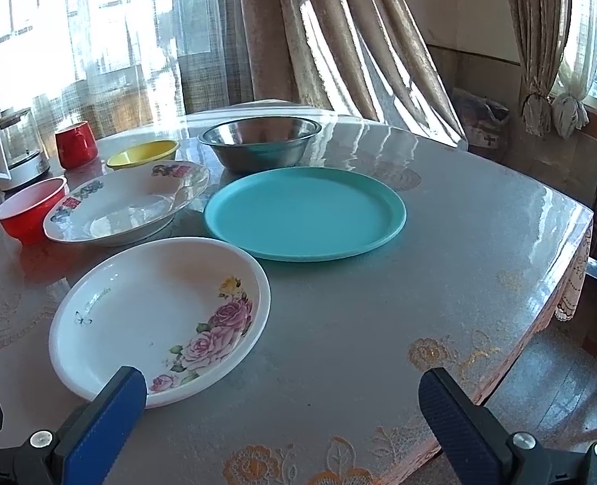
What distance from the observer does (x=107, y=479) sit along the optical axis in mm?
118

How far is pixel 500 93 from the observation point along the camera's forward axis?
1797 mm

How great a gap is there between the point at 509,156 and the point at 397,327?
2240mm

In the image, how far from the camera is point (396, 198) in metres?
0.341

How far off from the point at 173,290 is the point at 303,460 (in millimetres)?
154

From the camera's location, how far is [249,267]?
22.4cm

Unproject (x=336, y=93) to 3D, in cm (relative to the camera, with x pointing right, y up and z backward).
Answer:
(14.0, 52.9, -109.2)

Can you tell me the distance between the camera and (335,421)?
6.14 inches

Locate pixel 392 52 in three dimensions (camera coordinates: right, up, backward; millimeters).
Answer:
(393, 793, -1180)

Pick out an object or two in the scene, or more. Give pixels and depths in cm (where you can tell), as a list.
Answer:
- glass kettle [13,152]
- steel bowl [261,141]
- teal plate [306,211]: 34.5 cm
- lace-covered table [371,325]
- red mug [76,143]: 54.9 cm
- yellow bowl [143,153]

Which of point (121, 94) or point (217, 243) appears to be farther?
point (121, 94)

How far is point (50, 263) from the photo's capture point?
0.286 meters

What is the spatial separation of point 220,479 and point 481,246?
0.959ft

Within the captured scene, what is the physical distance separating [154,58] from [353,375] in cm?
123.1

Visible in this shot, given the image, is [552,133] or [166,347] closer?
[166,347]

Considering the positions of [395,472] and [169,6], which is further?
[169,6]

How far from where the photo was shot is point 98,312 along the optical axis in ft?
0.684

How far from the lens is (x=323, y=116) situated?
76.6cm
